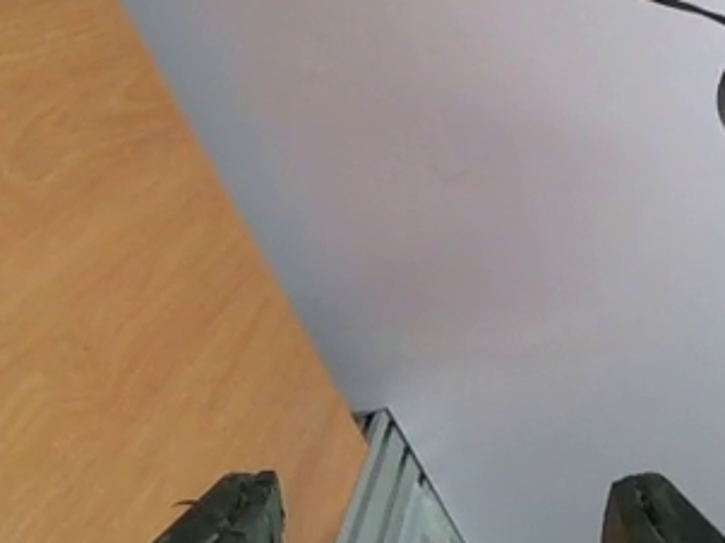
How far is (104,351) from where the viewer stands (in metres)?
0.532

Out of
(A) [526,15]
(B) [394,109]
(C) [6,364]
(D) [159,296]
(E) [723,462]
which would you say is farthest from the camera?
(E) [723,462]

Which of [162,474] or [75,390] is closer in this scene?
[75,390]

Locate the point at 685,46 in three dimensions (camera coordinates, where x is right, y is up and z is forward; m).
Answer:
(0.239, 0.166, 0.668)

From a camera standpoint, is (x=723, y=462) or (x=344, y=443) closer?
(x=344, y=443)

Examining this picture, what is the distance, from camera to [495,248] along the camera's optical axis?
0.764 metres

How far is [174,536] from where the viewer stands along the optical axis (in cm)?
8.1

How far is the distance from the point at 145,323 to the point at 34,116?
0.447 ft

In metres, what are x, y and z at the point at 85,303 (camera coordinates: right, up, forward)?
(-0.151, -0.017, 0.532)

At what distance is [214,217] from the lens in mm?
700

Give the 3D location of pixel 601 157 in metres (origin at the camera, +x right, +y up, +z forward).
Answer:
(0.186, 0.089, 0.716)

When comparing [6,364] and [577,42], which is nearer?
[6,364]

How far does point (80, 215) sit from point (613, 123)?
15.44 inches

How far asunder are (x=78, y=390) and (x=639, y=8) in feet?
1.512

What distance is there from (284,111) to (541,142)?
20.4 centimetres

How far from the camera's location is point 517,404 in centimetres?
82.1

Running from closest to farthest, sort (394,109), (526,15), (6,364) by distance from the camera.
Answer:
(6,364) → (526,15) → (394,109)

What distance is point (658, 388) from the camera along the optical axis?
78.9 cm

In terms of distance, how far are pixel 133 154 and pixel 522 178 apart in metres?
0.297

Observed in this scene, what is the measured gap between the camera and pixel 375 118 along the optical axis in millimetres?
735

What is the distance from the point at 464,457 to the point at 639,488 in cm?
77.8

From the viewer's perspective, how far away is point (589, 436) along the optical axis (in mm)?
821

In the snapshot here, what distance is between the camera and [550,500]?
0.856 m
